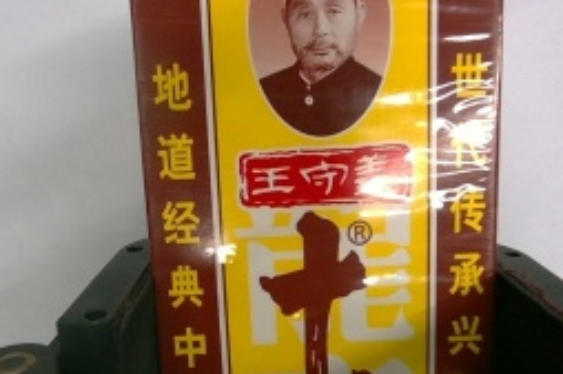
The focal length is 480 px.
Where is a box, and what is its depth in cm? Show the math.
Location: (318, 82)
Endpoints: (151, 243), (493, 243)
Apparent size = 493 − 151 = 342 px
Actual size ≈ 5.4 cm
Distance from the camera = focal length × actual size ÷ apparent size = 480 × 5.4 ÷ 342 = 7.6 cm
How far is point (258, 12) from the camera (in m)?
0.069
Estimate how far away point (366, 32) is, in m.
0.069
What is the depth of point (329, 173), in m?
0.074
